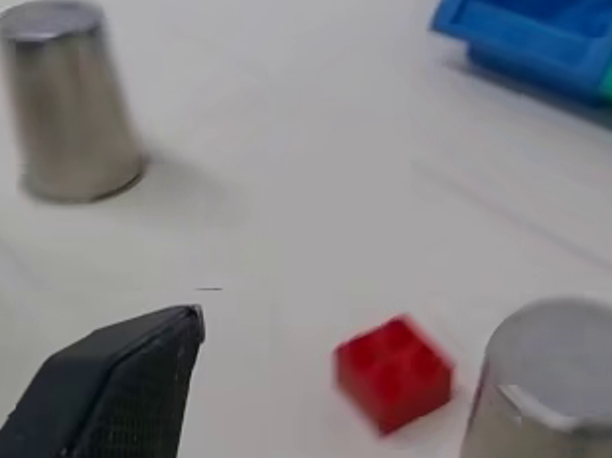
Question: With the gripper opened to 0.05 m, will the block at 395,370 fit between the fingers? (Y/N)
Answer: Y.

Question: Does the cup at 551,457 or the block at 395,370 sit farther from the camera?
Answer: The block.

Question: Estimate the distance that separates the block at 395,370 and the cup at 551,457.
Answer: ~91 mm.

